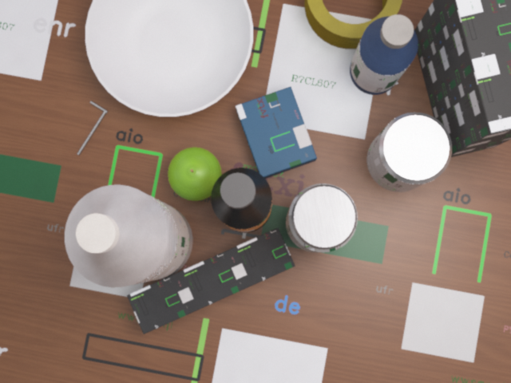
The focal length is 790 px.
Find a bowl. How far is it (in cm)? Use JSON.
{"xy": [168, 51], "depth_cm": 92.0}
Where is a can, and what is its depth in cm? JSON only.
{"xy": [409, 152], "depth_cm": 80.0}
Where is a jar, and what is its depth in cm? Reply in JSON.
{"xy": [322, 219], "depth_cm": 76.4}
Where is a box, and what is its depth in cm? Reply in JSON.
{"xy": [211, 281], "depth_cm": 86.6}
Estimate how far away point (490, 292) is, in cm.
89.6
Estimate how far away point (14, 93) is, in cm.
92.3
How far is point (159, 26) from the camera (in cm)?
92.3
